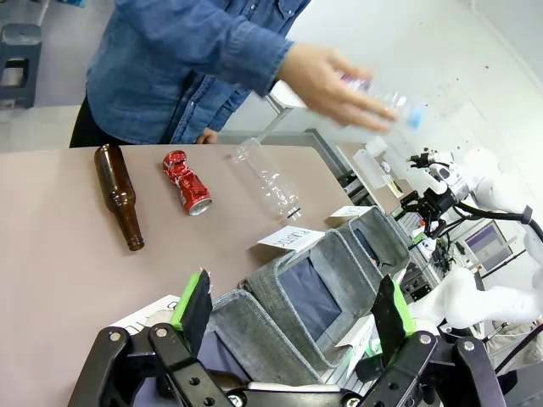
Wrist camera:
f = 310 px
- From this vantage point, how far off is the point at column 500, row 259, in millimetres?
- about 2382 millimetres
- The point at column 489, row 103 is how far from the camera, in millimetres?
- about 2605 millimetres
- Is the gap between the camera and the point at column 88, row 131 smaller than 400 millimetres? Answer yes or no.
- no
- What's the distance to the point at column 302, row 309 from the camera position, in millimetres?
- about 643 millimetres
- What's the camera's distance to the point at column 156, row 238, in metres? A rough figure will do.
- about 0.51 metres
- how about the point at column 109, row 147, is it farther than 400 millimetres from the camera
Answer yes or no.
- yes
